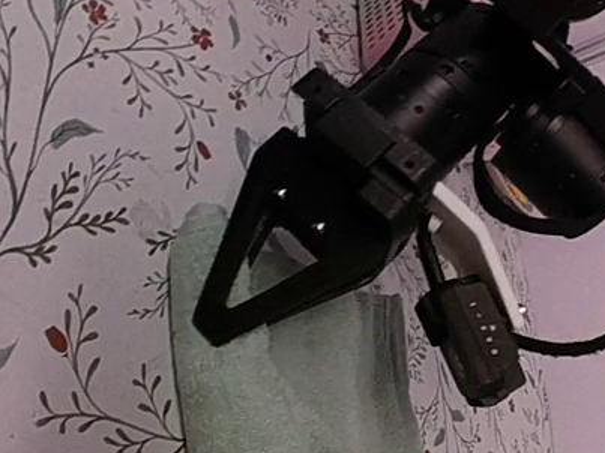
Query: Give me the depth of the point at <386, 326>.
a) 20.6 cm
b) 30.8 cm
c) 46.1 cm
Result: b
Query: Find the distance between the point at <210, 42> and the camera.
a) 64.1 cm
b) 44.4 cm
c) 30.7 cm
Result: c
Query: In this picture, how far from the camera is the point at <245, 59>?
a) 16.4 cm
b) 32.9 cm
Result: b
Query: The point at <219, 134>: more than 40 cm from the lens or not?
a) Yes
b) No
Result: b
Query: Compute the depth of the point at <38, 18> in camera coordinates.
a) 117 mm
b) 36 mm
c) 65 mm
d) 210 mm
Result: d
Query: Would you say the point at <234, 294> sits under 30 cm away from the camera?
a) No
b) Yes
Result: b
